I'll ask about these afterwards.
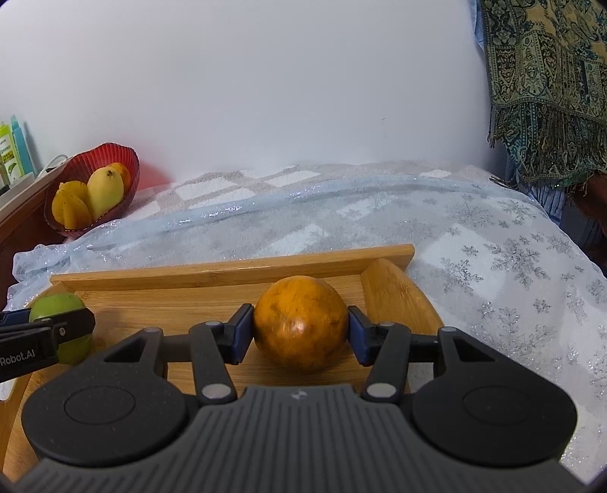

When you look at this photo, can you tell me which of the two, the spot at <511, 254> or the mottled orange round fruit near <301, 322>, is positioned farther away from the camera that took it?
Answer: the spot at <511, 254>
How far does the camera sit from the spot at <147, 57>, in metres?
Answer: approx. 0.412 m
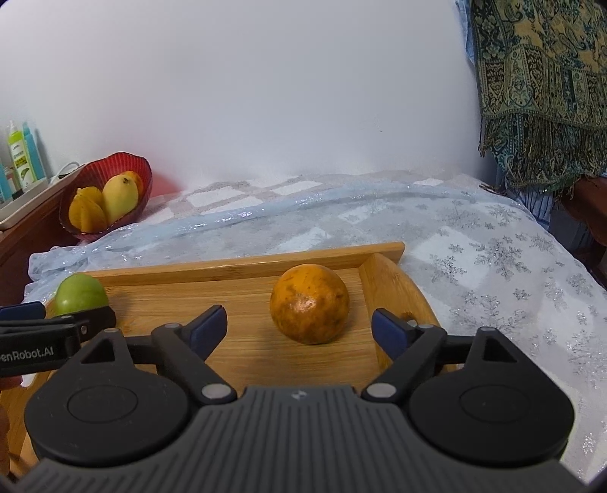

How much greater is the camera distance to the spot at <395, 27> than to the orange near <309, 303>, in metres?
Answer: approx. 0.245 m
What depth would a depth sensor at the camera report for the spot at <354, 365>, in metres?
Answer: approx. 0.172 m
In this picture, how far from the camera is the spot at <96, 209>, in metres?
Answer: approx. 0.392 m
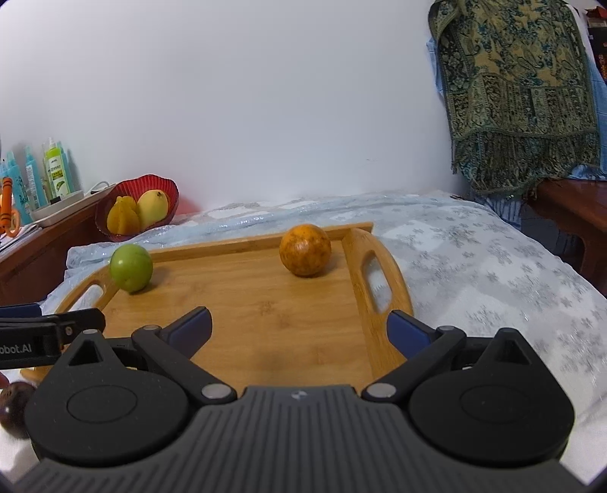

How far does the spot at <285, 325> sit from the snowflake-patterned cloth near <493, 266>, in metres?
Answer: approx. 0.242 m
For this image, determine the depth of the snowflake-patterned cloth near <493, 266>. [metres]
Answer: approx. 0.271 m
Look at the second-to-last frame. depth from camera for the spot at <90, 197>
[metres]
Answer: approx. 0.376 m
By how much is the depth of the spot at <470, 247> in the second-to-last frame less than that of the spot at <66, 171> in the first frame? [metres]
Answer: 0.154 m
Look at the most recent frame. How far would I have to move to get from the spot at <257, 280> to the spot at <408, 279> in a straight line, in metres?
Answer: approx. 0.159 m
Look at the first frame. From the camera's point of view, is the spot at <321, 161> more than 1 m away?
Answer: no
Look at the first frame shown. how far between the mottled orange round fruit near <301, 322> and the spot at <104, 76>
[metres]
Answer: approx. 0.654 m
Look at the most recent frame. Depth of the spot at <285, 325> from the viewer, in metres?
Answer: approx. 0.232 m
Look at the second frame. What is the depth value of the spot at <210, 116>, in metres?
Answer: approx. 0.526 m
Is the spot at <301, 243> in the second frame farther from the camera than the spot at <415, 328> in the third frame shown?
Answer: yes
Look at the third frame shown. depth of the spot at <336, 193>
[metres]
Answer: approx. 0.716 m
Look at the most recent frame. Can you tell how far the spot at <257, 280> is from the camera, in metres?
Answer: approx. 0.301 m
